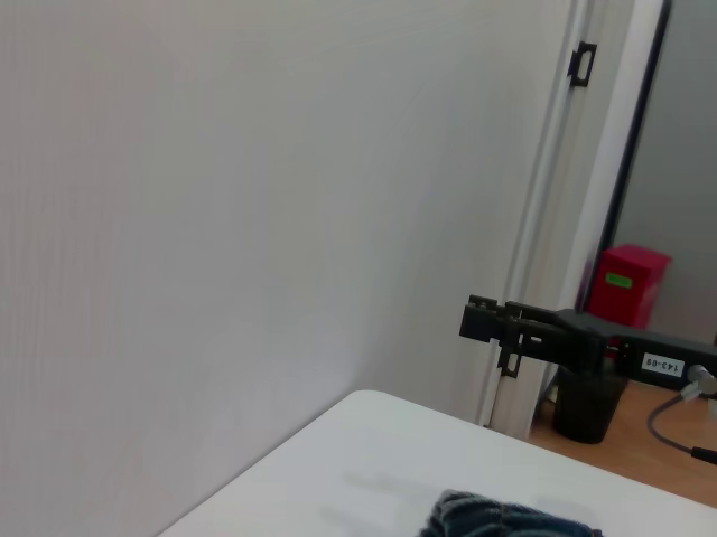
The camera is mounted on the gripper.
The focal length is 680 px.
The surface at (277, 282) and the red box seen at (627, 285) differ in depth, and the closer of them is the surface at (277, 282).
